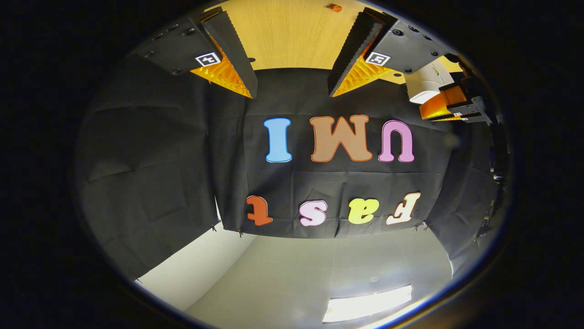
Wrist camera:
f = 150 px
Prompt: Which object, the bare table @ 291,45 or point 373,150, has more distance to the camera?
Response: It's point 373,150.

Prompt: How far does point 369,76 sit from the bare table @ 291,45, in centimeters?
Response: I get 63.8 cm.

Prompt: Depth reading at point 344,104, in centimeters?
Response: Its depth is about 83.0 cm.

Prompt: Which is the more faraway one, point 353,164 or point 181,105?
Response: Point 353,164 is farther.

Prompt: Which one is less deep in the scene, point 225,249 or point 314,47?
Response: Going with point 314,47.

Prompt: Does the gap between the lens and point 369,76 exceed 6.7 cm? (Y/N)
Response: Y

